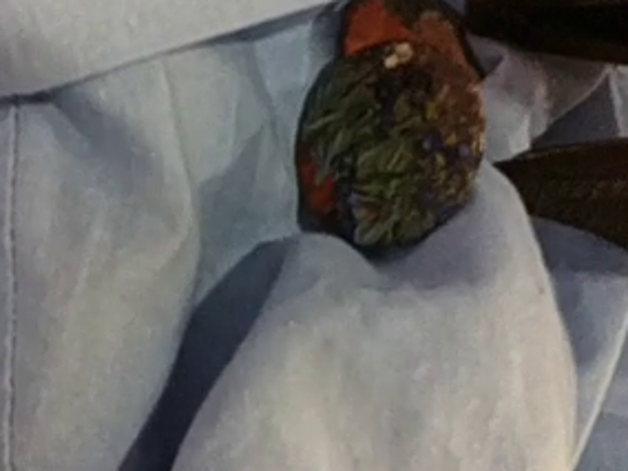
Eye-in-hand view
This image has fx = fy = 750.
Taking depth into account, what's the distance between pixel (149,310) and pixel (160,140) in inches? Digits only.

1.0

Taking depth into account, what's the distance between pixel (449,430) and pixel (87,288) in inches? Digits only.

2.3

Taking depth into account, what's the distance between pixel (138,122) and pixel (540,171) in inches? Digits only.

3.3

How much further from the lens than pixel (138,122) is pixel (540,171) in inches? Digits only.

1.6

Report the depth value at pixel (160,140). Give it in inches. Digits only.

4.5

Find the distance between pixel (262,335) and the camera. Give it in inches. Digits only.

4.4

